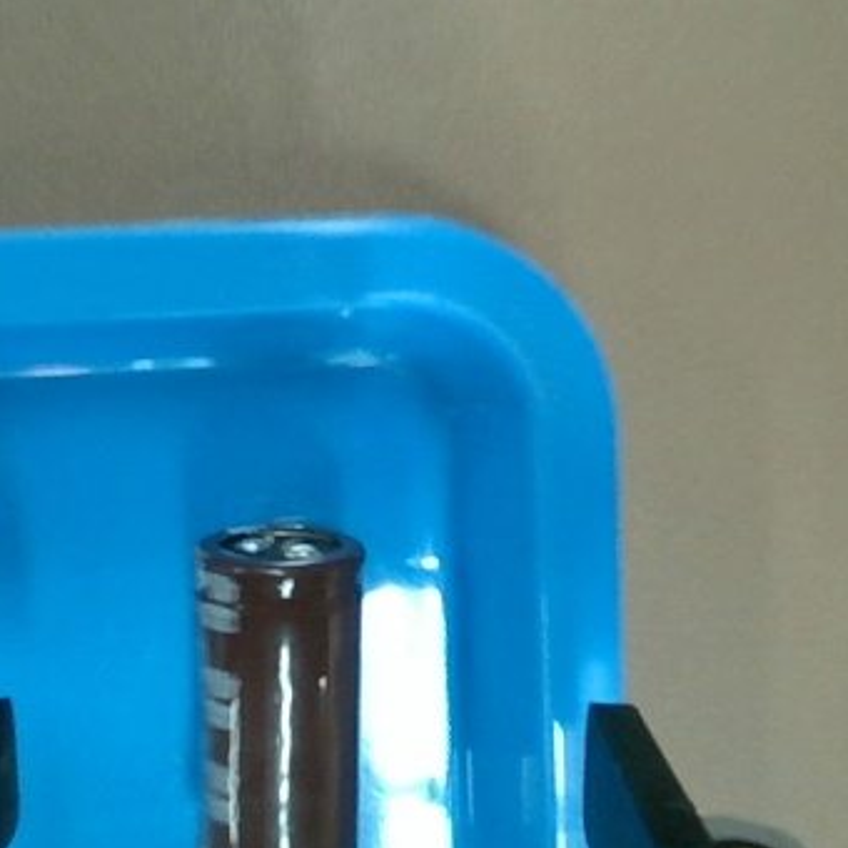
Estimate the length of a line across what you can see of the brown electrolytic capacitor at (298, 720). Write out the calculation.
Real size ≈ 2.7 cm
Edges: (203, 720), (360, 720)
Size in the image = 360 - 203 = 157 px
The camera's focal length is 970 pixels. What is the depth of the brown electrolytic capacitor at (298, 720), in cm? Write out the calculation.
Distance from the camera = focal length × real size / size in the image = 970 × 2.7 / 157 = 16.7 cm
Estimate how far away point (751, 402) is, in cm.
19.0
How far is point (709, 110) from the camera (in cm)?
18.4
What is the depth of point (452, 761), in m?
0.190
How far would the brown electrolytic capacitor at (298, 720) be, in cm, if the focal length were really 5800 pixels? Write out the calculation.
Distance from the camera = focal length × real size / size in the image = 5800 × 2.7 / 157 = 99.7 cm
